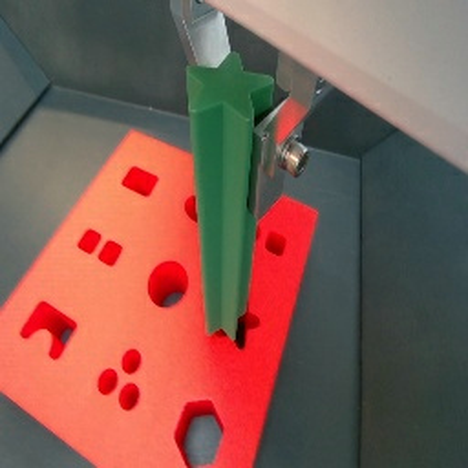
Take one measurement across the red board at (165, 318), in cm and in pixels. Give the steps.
Real size ≈ 22.8 cm
Opposite edges: (36, 261), (277, 369)
Size in pixels = sqrt((277 - 36)^2 + (369 - 261)^2) = 264 px
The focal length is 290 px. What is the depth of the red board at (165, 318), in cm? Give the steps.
Distance = focal length * real size / size in pixels = 290 * 22.8 / 264 = 25.0 cm
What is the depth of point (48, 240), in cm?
33.2
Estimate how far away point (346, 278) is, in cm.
31.5
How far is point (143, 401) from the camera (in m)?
0.213
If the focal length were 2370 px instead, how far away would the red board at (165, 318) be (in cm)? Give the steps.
Distance = focal length * real size / size in pixels = 2370 * 22.8 / 264 = 204.7 cm
